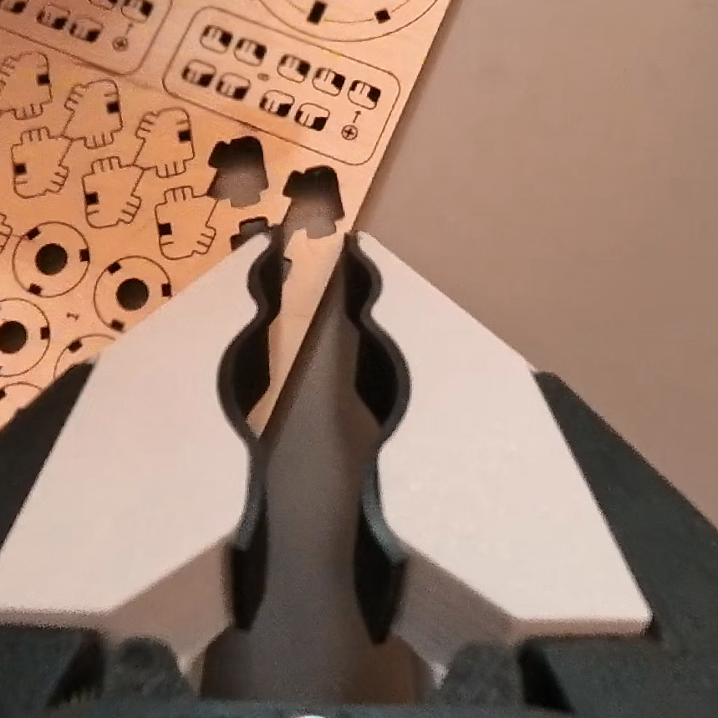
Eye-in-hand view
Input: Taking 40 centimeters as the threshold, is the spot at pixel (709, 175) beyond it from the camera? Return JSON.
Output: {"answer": false}
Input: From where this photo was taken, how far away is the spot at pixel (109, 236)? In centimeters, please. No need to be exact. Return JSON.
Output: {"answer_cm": 16}
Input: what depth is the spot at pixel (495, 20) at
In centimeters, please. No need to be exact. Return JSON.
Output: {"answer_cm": 17}
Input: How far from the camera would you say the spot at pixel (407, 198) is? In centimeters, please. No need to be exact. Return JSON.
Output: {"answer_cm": 17}
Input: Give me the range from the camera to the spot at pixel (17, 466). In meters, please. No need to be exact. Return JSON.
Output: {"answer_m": 0.08}
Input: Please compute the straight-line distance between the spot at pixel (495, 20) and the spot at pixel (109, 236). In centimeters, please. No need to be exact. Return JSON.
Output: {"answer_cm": 11}
